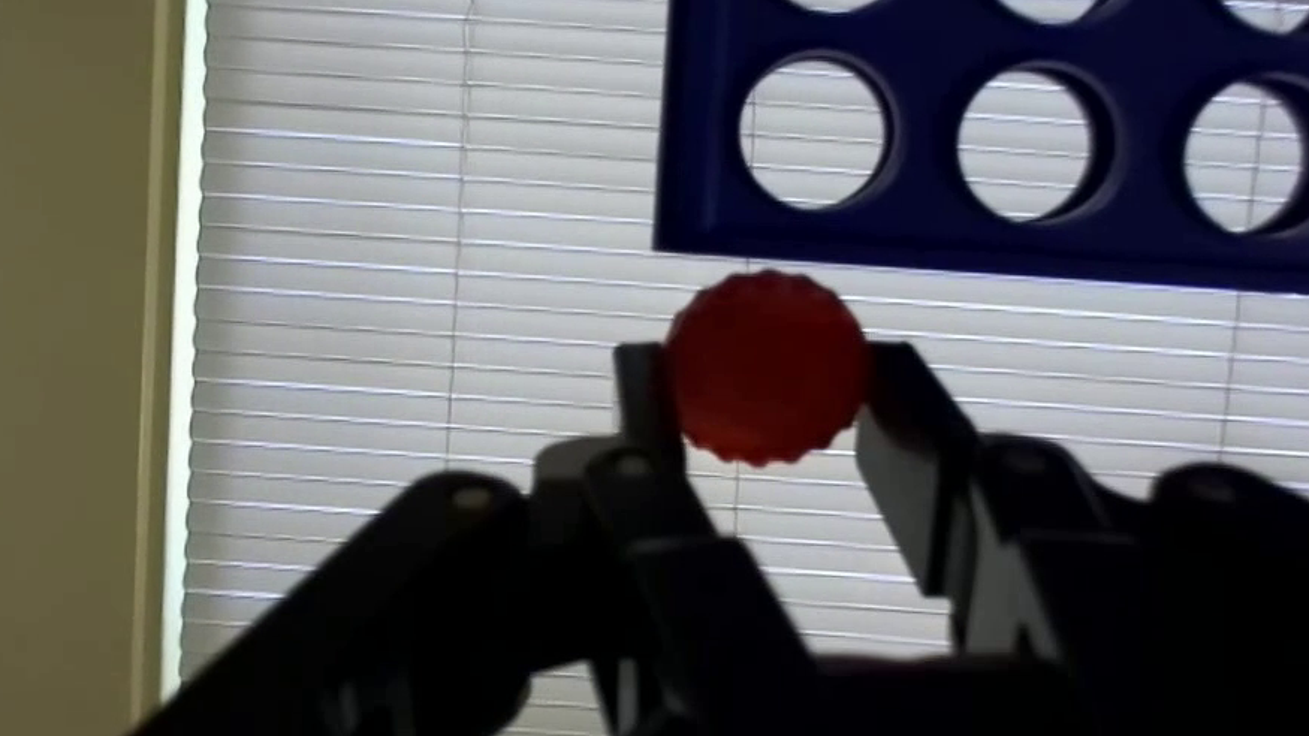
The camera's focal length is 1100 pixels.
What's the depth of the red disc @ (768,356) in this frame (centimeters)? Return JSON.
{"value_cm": 15.4}
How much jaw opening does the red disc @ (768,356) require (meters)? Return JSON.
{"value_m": 0.029}
